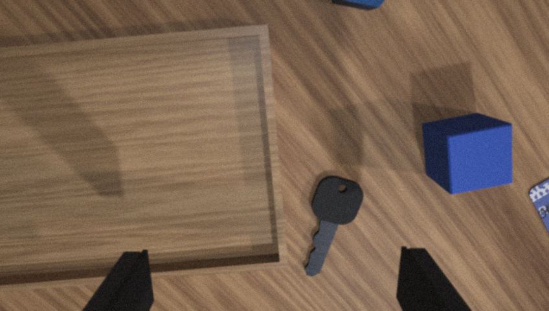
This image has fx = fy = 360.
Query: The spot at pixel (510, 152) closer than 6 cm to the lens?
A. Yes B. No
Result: B
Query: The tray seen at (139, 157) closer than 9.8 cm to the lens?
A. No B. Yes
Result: A
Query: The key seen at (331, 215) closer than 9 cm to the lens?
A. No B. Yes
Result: A
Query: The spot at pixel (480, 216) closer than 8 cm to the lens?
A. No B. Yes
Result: A
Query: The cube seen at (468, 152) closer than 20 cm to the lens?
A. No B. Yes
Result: B
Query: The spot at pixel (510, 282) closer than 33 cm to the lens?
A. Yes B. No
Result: A
